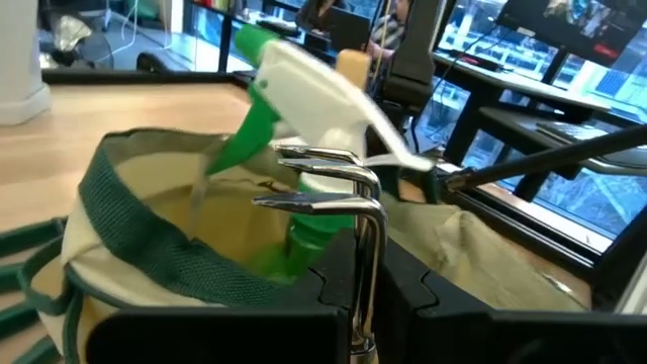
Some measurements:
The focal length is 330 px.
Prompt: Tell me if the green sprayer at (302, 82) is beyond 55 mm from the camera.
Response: yes

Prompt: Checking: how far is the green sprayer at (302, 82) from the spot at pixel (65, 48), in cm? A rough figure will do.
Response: approx. 263 cm

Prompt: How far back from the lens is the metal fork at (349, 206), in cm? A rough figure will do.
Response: approx. 8 cm

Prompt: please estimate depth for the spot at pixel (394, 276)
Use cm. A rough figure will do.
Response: approx. 7 cm

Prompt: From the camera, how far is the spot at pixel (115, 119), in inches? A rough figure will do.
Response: approx. 17 in

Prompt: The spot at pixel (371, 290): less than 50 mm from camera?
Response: no

